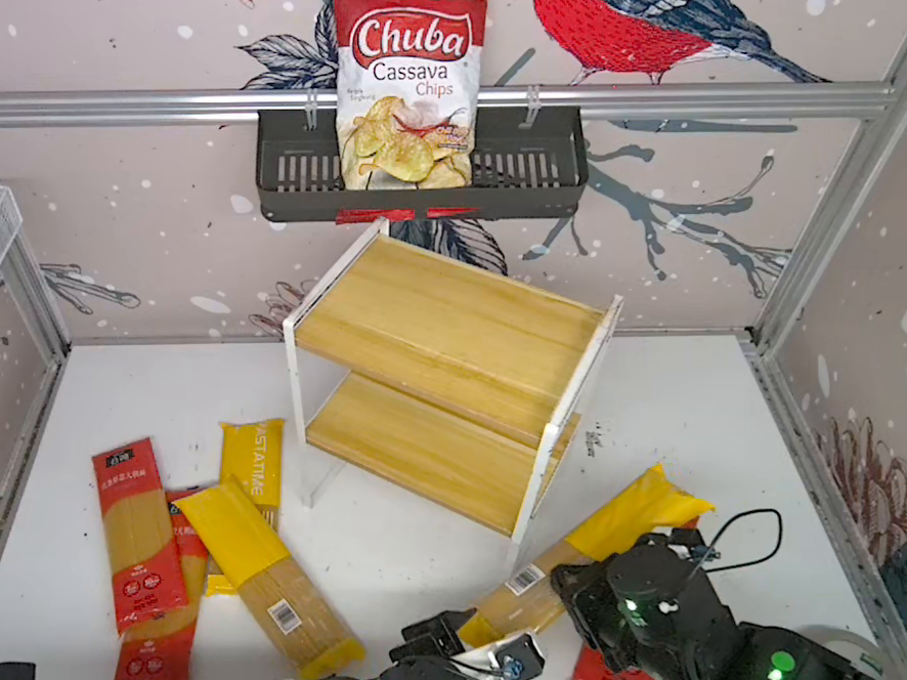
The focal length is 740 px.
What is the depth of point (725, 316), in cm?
124.2
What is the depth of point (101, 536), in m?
0.99
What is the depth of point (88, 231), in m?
1.12
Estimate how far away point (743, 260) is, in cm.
117.6
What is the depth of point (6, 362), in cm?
115.3
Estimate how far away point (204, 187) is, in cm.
106.9
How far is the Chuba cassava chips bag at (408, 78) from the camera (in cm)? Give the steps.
Edges: (336, 78), (481, 78)
Physical size ≈ 17.1 cm
Size in pixels = 481 − 336 = 145 px
Distance from the camera = focal length × physical size / size in pixels = 740 × 17.1 / 145 = 87.3 cm
